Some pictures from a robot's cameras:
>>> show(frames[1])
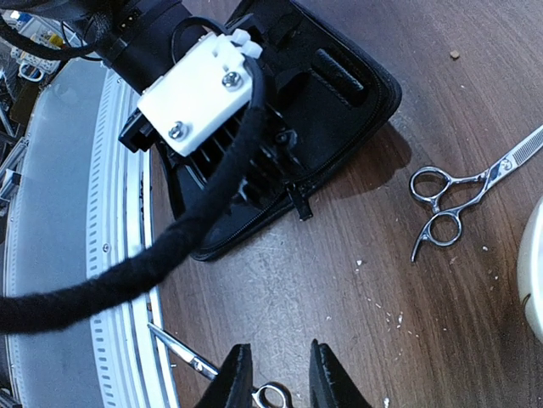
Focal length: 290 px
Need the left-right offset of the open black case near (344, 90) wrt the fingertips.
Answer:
4.7 centimeters right.
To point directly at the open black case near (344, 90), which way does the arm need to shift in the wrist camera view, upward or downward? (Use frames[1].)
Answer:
Up.
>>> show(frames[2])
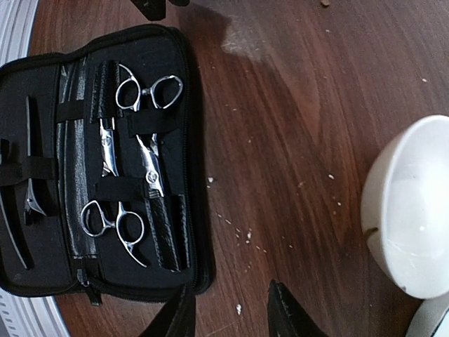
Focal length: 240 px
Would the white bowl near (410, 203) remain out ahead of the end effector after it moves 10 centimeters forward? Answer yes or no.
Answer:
No.
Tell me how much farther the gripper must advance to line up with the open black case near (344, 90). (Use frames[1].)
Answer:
14.5 centimeters.
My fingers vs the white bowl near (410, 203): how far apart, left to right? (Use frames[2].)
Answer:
14.8 centimeters right.
